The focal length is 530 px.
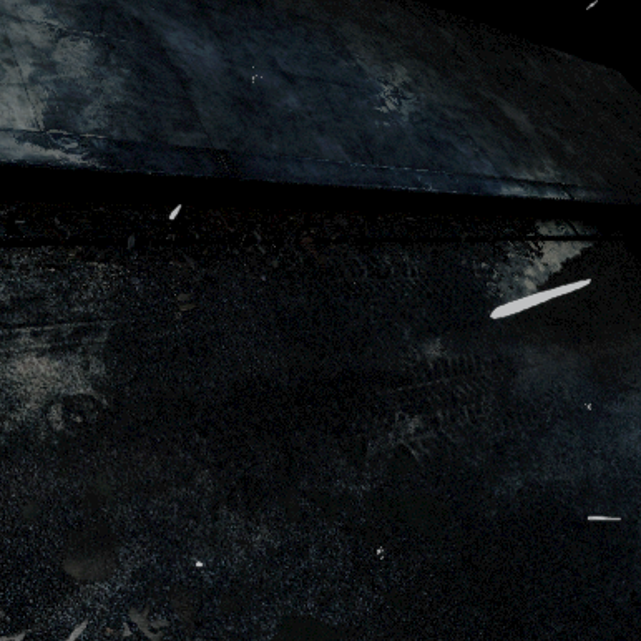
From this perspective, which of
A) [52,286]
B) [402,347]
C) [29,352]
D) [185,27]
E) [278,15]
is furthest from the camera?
[278,15]

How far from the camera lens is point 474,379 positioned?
4576 mm

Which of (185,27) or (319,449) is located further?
(185,27)

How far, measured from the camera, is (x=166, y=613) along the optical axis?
2401mm

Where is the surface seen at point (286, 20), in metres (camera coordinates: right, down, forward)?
(-0.39, -3.29, 6.52)

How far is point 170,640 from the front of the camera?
2.33 m

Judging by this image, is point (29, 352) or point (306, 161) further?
point (306, 161)

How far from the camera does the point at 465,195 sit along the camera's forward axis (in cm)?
596

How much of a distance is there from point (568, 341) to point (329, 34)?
14.8ft

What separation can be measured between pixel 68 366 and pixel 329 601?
1999 millimetres

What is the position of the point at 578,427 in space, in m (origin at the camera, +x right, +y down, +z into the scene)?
(2.36, 1.01, 4.83)

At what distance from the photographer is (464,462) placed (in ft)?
12.9

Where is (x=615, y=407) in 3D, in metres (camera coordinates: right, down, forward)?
(2.94, 0.91, 5.31)

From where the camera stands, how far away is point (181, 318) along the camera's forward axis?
11.7ft

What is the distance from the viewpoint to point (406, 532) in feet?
10.8

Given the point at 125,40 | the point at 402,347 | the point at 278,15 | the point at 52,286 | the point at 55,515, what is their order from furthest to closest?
the point at 278,15 → the point at 125,40 → the point at 402,347 → the point at 52,286 → the point at 55,515

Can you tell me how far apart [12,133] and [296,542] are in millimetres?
3099

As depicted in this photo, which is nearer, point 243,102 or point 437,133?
point 243,102

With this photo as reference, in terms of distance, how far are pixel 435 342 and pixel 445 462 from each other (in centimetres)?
117

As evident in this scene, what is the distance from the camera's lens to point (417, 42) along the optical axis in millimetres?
8112

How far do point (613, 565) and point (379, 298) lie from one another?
2.83 meters

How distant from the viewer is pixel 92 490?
2617 millimetres

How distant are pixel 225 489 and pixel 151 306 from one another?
52.3 inches
